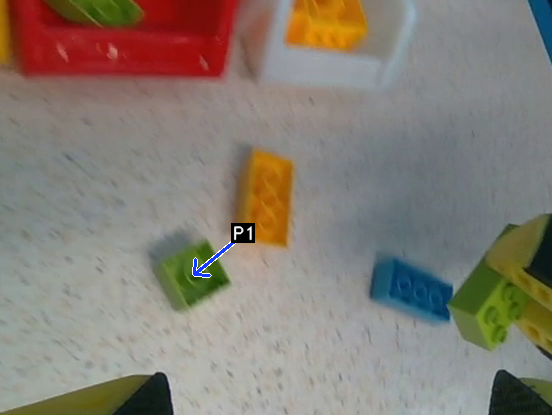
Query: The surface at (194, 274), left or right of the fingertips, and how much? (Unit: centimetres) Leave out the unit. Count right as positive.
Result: -8.2
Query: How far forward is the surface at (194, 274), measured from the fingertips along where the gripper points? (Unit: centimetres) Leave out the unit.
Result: 18.8
